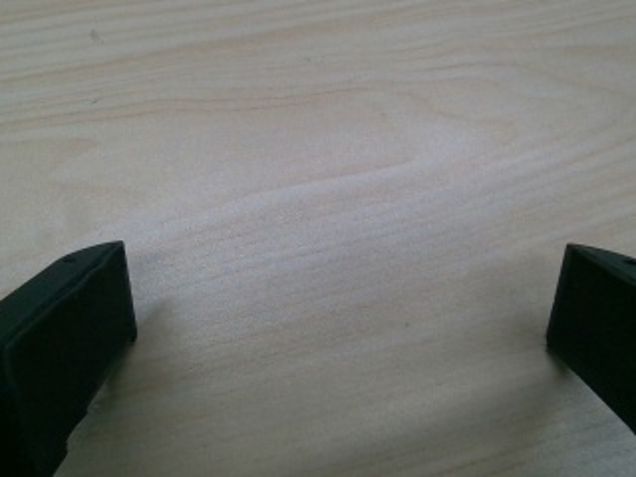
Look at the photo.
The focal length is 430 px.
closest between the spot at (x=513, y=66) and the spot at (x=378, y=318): the spot at (x=378, y=318)
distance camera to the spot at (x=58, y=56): 13.5 centimeters
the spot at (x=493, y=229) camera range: 11.3 centimeters
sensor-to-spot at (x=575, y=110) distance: 13.1 centimeters
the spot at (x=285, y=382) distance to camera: 9.5 centimeters
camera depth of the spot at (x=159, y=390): 9.4 centimeters
